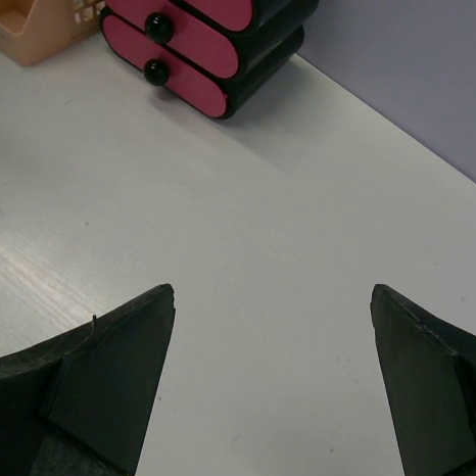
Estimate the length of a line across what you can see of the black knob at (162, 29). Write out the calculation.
Actual size ≈ 2.9 cm
Opposite edges: (145, 21), (172, 34)
Apparent size = √((172 - 145)² + (34 - 21)²) = 30 px
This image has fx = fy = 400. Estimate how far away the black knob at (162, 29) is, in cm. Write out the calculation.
Distance = focal length × actual size / apparent size = 400 × 2.9 / 30 = 38.7 cm
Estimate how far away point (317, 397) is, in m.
0.39
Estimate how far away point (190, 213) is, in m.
0.44
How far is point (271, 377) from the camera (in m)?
0.38
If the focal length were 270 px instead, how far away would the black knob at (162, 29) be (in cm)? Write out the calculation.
Distance = focal length × actual size / apparent size = 270 × 2.9 / 30 = 26.1 cm
